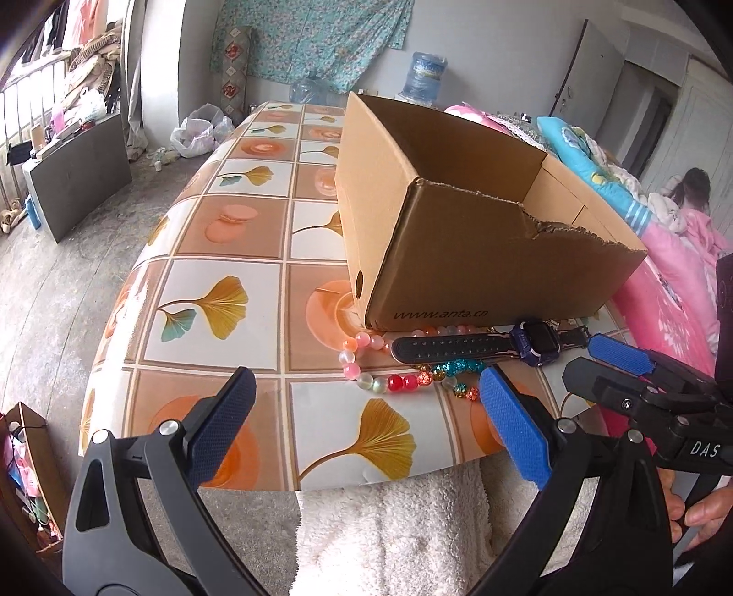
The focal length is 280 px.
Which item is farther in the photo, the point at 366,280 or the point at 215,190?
the point at 215,190

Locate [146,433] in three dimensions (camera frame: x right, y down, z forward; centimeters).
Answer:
(-12.9, 8.1, 11.0)

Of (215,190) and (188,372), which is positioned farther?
(215,190)

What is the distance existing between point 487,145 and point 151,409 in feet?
1.493

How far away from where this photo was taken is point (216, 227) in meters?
0.230

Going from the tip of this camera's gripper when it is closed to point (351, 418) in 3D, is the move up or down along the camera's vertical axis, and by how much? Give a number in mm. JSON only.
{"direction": "down", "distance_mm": 38}

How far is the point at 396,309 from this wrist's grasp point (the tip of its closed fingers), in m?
0.057

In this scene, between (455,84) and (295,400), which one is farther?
(455,84)

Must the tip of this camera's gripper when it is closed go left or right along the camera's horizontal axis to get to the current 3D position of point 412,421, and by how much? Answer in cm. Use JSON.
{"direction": "right", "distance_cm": 2.7}

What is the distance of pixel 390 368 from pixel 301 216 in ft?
0.565

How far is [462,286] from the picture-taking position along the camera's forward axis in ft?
0.559

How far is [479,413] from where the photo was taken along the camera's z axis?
0.170 metres

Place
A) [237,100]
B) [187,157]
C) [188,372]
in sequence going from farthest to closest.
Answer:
[237,100] → [187,157] → [188,372]

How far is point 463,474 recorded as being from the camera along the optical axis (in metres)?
0.160

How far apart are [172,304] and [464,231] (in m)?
0.198

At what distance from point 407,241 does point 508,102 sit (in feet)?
8.894

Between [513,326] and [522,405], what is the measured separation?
6.44 inches

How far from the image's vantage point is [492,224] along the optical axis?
0.430 feet

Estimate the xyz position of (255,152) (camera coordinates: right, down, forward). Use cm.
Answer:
(-16.2, -20.0, 34.5)

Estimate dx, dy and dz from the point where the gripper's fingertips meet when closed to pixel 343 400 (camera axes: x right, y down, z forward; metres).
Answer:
(-0.015, 0.030, 0.029)

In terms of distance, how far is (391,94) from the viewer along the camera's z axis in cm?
182.3

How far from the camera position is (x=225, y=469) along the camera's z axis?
4.51 inches

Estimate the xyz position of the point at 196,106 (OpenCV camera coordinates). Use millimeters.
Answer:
(-1111, -1202, 1271)

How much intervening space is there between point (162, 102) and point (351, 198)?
179.0 cm

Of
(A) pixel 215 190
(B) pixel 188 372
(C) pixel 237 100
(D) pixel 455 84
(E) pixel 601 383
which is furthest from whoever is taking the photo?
(D) pixel 455 84

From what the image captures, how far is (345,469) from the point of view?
0.435 ft

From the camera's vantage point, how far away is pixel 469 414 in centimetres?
16.9
